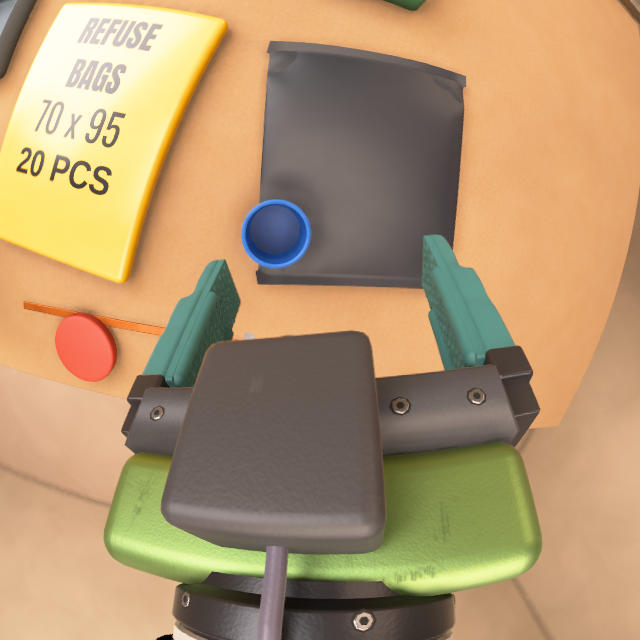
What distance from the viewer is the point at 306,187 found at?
34.2 cm

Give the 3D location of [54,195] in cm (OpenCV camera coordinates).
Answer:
(-31.7, -14.9, 27.4)

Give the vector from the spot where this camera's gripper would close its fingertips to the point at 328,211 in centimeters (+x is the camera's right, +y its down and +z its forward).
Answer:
(0.7, -9.9, 19.9)

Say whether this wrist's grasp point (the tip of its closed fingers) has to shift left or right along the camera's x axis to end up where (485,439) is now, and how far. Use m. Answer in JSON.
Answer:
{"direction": "right", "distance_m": 0.032}

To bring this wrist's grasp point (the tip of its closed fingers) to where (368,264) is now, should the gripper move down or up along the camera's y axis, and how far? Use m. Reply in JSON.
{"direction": "up", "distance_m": 0.043}

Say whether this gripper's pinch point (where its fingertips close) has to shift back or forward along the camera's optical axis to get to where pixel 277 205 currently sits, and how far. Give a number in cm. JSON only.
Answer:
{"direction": "forward", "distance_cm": 18.6}

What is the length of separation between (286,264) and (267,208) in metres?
0.080

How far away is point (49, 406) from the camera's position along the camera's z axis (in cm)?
113.1

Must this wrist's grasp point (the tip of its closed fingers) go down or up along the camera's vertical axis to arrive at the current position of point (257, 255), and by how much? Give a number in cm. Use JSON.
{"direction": "up", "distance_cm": 4.1}

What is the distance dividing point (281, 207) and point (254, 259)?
3.14 inches

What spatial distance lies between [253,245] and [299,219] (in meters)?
0.058

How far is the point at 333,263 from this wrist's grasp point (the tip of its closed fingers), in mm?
229

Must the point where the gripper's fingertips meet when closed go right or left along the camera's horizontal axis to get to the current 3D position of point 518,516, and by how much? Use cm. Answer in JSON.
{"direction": "right", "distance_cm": 3.3}

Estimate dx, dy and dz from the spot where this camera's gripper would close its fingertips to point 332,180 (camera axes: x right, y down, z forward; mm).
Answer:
(11, -131, 183)

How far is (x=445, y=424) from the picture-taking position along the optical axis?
6.2 cm

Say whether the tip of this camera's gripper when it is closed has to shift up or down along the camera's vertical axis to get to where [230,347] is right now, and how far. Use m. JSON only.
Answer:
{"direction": "down", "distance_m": 0.030}

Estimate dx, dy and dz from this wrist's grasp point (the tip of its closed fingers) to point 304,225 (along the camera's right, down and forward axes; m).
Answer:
(-0.018, -0.070, 0.157)

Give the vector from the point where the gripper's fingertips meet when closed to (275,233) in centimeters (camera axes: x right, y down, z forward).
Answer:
(-5.3, -7.3, 19.9)

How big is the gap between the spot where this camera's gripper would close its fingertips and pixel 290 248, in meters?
0.218

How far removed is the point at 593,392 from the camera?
1.286 m
